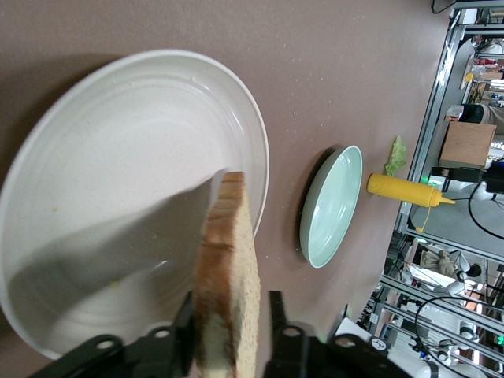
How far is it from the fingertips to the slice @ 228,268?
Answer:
48 mm
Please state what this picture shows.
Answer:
The picture shows a wrist-level view of a robot gripper at a brownish table set with dishes and food items, with a cluttered workspace in the background.
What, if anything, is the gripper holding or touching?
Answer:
The gripper is holding a slice of bread between its black fingers.
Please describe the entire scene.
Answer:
A brownish tabletop, seen from a tilted camera, holds a white plate, a pale green dish, a yellow squeeze bottle and a piece of green leafy material. Black gripper fingers grasp a slice of bread in front of the white plate. Beyond the table are metal frames, cables, a brown block-shaped object and assorted equipment.
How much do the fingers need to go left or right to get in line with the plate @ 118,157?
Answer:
Left: 69 mm
